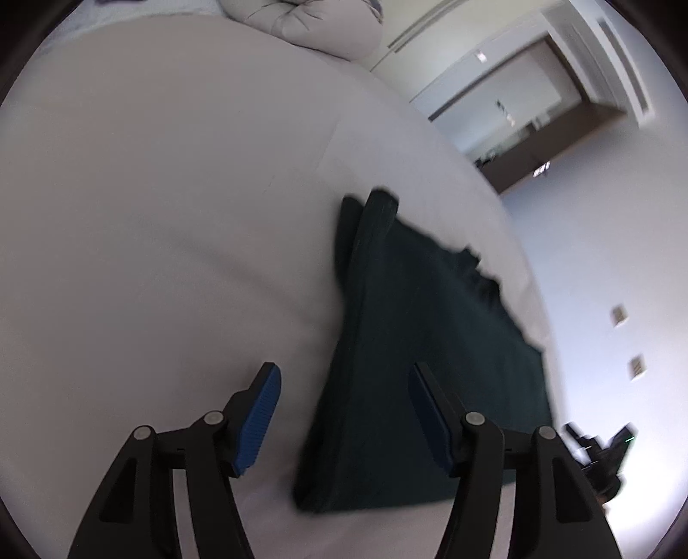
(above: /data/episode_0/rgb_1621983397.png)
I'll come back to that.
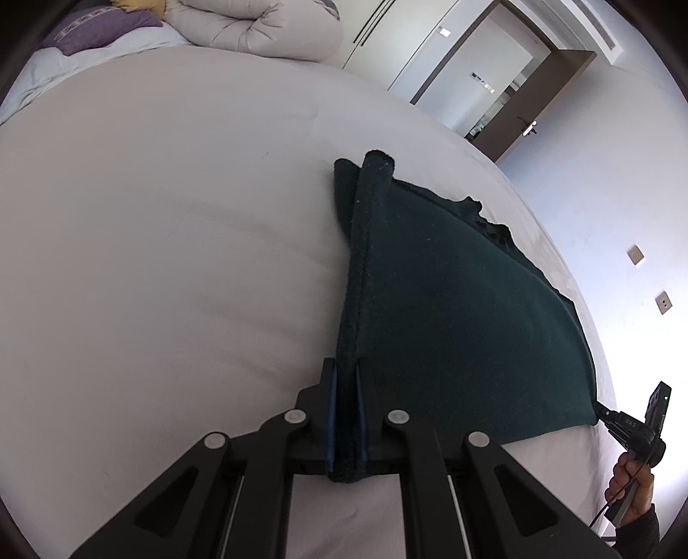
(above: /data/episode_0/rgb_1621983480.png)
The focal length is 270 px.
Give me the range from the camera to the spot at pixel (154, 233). 12.3 cm
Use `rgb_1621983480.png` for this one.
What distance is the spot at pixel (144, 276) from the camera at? 10.8 cm
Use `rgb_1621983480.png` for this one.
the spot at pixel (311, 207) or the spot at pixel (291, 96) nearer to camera the spot at pixel (311, 207)
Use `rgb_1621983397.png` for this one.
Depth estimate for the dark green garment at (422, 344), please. 18.8 cm
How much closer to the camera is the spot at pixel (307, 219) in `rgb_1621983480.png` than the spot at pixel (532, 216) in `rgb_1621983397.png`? 136.5 cm
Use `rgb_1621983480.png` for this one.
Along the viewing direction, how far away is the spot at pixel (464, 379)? 15.4 cm
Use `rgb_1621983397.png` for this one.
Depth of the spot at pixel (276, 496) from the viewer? 9.9 cm
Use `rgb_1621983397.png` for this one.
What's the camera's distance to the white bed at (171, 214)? 13.0 cm
